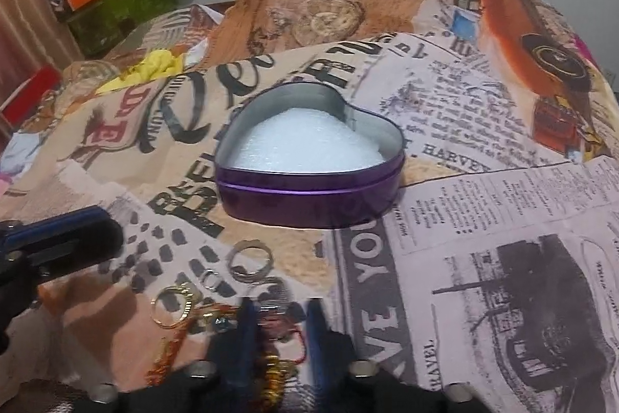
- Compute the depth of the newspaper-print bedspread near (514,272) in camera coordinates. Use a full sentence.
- The distance between the lens and the newspaper-print bedspread near (514,272) is 4.9 inches.
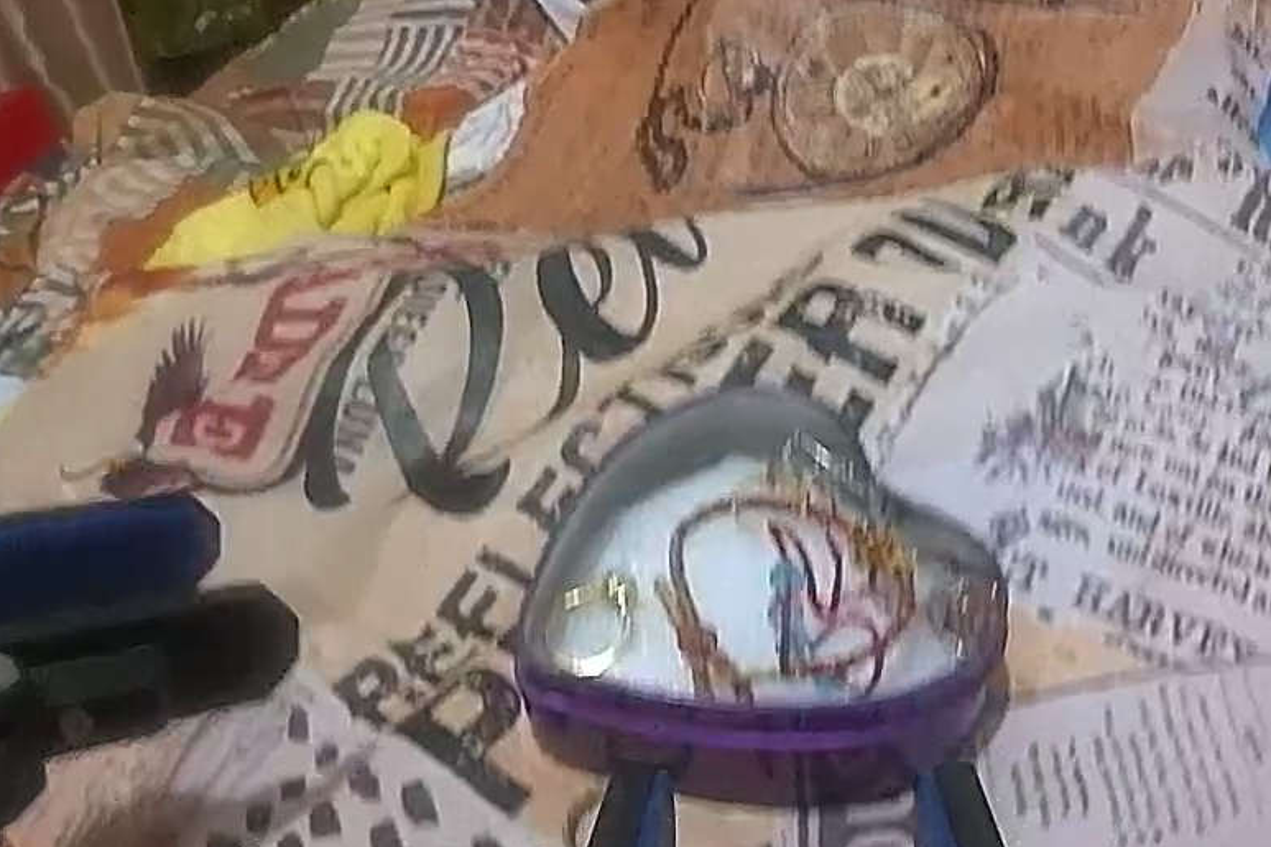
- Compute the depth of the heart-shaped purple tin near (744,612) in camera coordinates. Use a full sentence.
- The distance between the lens and the heart-shaped purple tin near (744,612) is 8.4 inches.
